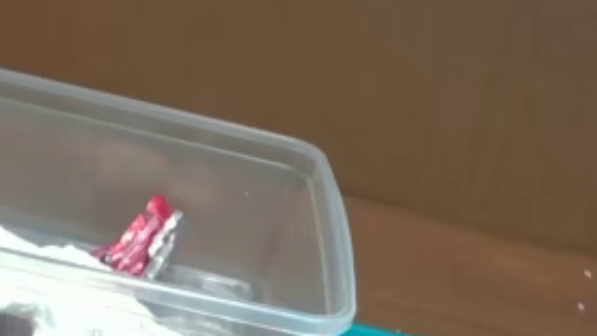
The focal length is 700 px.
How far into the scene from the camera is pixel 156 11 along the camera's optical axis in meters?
0.58

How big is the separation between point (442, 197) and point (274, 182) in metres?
0.28

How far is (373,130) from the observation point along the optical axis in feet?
2.04

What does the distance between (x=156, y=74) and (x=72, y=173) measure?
0.714ft

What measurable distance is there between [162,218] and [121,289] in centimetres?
15.9

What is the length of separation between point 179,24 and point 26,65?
14.5 centimetres

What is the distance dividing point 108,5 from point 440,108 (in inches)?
11.36

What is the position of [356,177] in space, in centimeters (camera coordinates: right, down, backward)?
(4.8, 1.0, -63.9)

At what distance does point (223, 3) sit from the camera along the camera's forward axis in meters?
0.58

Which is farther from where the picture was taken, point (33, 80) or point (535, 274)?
point (535, 274)

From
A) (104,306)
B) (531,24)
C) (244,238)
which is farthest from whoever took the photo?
(531,24)

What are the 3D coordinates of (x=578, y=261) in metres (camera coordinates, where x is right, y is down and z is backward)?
(0.238, 0.083, -0.646)

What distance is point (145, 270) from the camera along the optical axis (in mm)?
372

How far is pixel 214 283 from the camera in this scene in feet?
1.42

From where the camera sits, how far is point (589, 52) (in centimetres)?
59.6

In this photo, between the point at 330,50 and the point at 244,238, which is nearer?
the point at 244,238

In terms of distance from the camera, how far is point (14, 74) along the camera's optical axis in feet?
1.26

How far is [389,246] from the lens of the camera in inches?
22.37

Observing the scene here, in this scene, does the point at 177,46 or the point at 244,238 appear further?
the point at 177,46

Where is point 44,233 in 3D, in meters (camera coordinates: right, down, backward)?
(-0.160, 0.041, -0.421)

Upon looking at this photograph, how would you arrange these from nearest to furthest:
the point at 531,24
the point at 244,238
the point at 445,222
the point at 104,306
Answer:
the point at 104,306 < the point at 244,238 < the point at 531,24 < the point at 445,222

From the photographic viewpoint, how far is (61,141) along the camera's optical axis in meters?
0.40

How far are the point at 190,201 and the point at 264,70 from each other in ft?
0.70
